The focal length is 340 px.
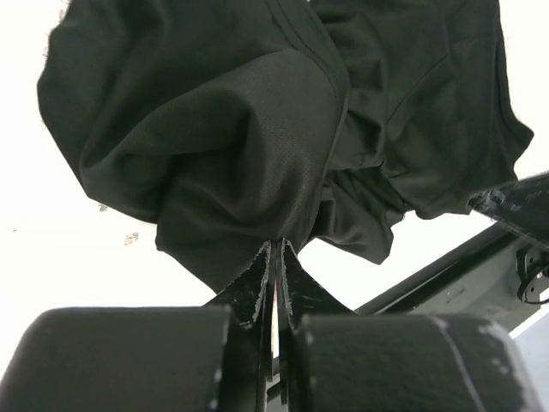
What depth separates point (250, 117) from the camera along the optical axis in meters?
0.152

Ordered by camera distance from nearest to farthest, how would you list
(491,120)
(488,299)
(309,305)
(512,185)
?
(309,305) < (512,185) < (491,120) < (488,299)

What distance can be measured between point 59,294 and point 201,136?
131 mm

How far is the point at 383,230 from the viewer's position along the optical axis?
0.781ft

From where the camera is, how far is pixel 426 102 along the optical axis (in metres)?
0.250

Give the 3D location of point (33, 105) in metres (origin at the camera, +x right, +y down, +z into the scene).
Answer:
(-0.129, -0.053, 0.173)

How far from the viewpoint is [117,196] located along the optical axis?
0.178 m

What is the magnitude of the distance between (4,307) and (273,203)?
0.541 feet

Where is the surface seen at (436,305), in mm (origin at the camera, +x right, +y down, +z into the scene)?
(158, 98, 336)

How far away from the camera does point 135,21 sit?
0.166 m

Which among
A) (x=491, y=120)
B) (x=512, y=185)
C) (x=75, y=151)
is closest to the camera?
(x=75, y=151)

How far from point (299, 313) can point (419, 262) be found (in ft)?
0.898

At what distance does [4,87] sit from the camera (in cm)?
16.7

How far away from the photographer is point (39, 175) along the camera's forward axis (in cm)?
18.1

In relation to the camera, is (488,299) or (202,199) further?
(488,299)

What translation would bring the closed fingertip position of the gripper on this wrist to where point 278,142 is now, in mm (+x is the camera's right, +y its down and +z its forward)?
(1, -48, 5)

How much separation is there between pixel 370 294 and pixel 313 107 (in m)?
0.191

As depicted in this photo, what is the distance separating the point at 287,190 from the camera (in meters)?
0.159

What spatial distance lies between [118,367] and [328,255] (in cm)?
24.6

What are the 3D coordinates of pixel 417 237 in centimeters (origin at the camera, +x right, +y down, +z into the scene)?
(12.6, 2.7, 30.7)

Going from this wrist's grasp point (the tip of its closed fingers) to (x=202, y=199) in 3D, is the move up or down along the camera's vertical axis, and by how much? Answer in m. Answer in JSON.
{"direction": "up", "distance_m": 0.023}

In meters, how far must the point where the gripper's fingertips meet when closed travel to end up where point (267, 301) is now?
0.064

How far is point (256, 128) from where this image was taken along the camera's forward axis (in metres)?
0.150

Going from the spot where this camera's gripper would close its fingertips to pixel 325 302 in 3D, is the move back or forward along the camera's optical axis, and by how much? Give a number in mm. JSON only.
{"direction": "back", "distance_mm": 66}

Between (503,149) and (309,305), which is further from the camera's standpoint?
(503,149)

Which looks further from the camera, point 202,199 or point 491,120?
point 491,120

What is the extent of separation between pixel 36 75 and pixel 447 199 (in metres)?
0.282
